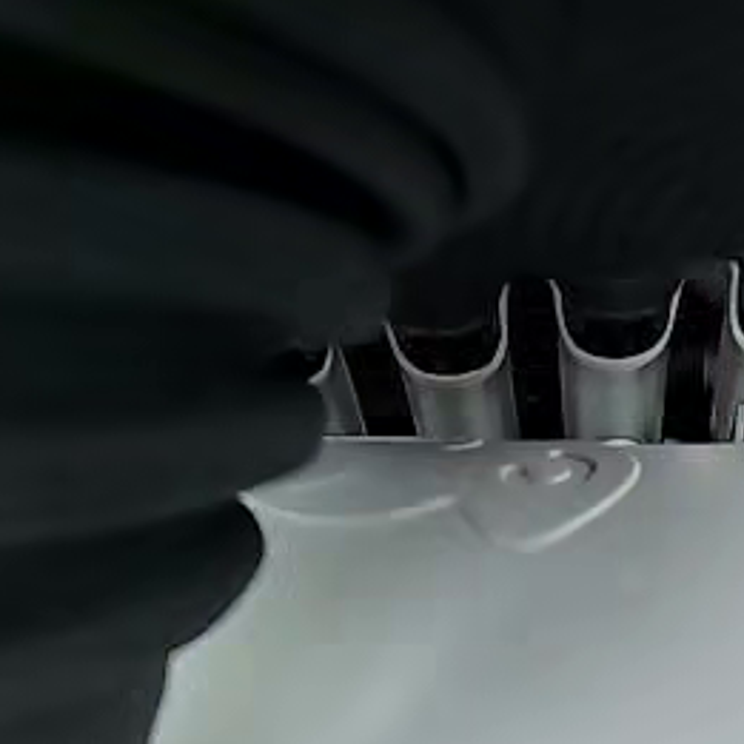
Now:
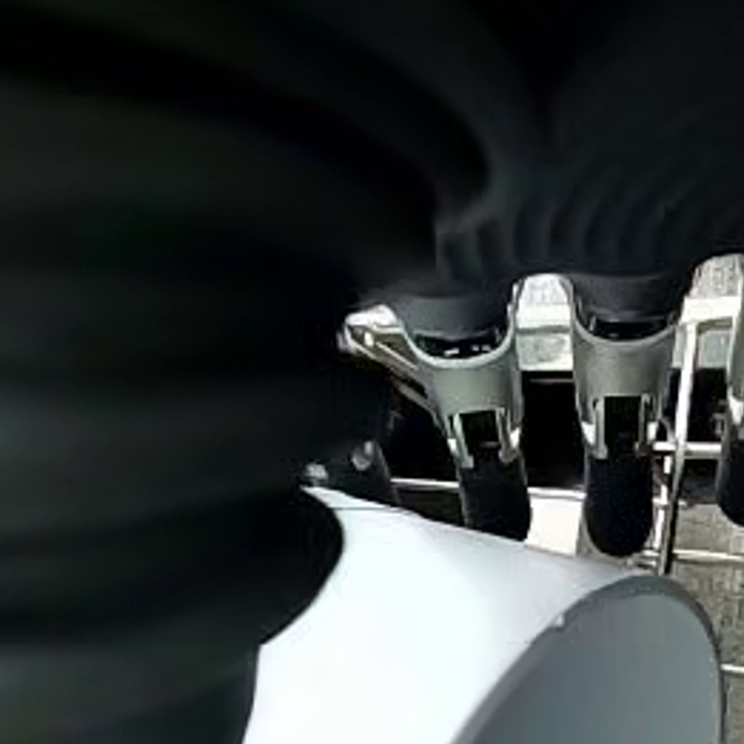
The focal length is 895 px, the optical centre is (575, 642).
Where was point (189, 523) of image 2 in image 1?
on the gripper
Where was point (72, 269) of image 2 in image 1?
on the gripper
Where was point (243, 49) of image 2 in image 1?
on the gripper
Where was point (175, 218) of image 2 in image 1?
on the gripper
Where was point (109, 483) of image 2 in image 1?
on the gripper
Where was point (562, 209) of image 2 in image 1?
on the gripper
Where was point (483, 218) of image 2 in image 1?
on the gripper
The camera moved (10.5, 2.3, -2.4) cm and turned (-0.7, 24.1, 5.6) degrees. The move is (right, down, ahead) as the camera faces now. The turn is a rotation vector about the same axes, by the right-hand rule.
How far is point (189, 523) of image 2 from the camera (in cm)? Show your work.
In image 1: it moves with the camera, so can't triangulate
Depth ≈ 5.5 cm
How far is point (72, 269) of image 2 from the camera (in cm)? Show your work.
In image 1: it moves with the camera, so can't triangulate
Depth ≈ 4.6 cm
